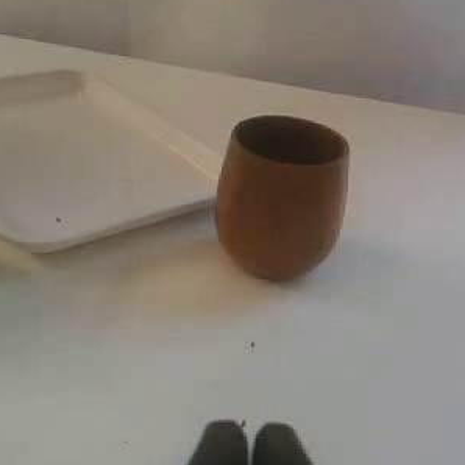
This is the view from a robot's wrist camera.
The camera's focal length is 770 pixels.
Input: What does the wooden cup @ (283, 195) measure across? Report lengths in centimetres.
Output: 7.2 cm.
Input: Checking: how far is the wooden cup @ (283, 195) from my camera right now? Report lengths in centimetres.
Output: 40.1 cm.
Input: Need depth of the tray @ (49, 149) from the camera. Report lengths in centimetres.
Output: 54.8 cm.
